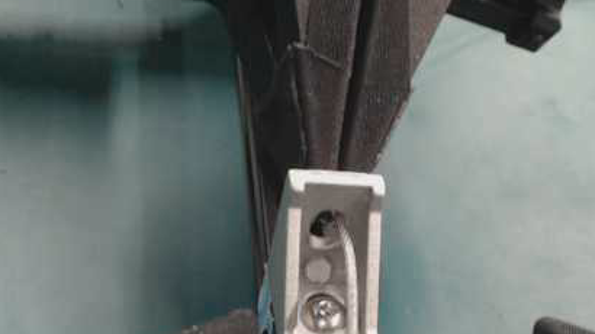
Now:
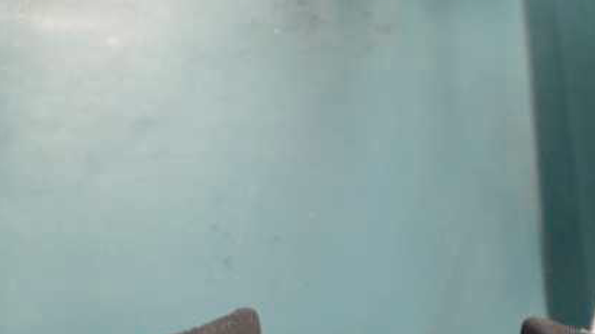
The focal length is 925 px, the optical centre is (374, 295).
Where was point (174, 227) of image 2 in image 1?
out of view
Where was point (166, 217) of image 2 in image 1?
out of view
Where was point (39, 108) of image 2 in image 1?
out of view
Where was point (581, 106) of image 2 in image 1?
[210, 303]
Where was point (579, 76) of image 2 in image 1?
[211, 258]
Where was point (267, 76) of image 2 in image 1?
out of view
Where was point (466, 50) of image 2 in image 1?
[41, 229]
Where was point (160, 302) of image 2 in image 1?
out of view
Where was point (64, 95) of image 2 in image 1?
out of view
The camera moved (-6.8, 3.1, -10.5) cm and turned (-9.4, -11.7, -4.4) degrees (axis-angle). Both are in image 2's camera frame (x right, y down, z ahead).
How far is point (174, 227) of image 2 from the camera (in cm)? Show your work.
Match in image 1: out of view, so can't triangulate
Depth ≈ 29.0 cm
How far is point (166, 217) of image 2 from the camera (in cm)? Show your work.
Match in image 1: out of view, so can't triangulate
Depth ≈ 29.1 cm
